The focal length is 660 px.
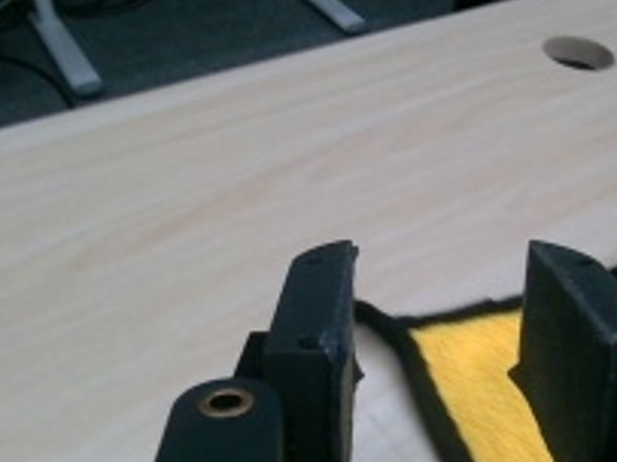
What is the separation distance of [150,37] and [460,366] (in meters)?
1.893

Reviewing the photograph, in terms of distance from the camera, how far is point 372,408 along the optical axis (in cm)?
23.6

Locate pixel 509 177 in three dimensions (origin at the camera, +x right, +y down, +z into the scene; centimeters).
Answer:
(10.5, -2.8, 33.7)

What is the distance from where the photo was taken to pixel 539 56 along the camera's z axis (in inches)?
17.16

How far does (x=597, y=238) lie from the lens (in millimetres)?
303

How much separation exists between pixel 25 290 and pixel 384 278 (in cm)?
14.7

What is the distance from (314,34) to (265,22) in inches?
6.37

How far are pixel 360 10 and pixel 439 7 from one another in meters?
0.275

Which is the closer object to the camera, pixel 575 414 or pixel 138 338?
pixel 575 414

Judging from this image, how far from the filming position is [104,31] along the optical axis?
1.993 m

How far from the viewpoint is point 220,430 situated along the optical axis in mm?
66

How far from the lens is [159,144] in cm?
35.8

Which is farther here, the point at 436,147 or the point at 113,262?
the point at 436,147

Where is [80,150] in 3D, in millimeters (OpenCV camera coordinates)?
(-115, -41, 353)

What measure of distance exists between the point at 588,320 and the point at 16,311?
0.247 metres

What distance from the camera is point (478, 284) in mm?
281

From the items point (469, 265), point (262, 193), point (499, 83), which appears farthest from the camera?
point (499, 83)

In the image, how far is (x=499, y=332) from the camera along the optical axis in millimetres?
259

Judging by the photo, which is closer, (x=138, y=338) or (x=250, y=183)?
(x=138, y=338)

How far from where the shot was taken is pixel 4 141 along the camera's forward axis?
0.358 meters

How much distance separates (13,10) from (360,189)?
203.9 centimetres

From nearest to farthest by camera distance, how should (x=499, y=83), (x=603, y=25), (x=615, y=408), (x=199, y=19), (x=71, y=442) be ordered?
(x=615, y=408)
(x=71, y=442)
(x=499, y=83)
(x=603, y=25)
(x=199, y=19)

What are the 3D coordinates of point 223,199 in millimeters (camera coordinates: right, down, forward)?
(-40, -15, 324)
